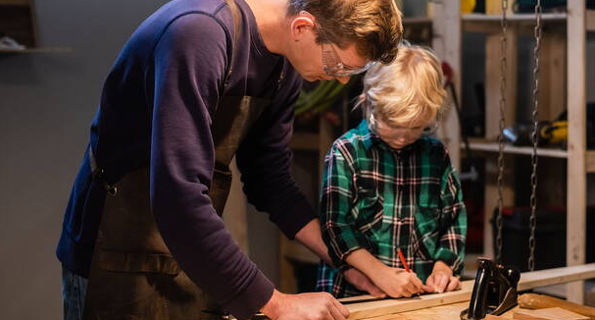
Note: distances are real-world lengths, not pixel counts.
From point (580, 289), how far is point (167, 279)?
2269 millimetres

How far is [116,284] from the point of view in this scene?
2046 millimetres

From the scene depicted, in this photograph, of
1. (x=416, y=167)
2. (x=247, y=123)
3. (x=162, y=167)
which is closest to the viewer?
(x=162, y=167)

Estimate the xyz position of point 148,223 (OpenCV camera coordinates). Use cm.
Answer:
(-35, 15, 203)

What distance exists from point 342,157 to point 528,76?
2685 millimetres

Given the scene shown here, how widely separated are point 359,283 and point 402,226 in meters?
0.23

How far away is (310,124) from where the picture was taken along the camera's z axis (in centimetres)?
512

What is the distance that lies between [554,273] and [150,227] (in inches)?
45.6

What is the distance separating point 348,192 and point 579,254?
1723 mm

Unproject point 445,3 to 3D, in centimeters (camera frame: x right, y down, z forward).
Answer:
(70, -74, 411)

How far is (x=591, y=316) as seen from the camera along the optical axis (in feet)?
6.68

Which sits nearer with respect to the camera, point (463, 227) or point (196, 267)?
point (196, 267)

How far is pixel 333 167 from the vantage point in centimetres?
249

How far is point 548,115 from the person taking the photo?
464 cm

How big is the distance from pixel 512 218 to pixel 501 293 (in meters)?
2.02

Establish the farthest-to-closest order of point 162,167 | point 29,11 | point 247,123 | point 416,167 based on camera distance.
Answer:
1. point 29,11
2. point 416,167
3. point 247,123
4. point 162,167

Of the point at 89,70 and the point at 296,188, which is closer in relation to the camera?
the point at 296,188

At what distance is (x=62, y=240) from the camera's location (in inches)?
85.5

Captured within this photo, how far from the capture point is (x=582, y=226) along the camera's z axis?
149 inches

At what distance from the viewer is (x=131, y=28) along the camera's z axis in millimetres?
4512

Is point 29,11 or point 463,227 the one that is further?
point 29,11

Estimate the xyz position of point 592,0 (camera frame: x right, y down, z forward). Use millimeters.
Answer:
(1304, -704, 3826)

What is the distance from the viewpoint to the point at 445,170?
2.56m
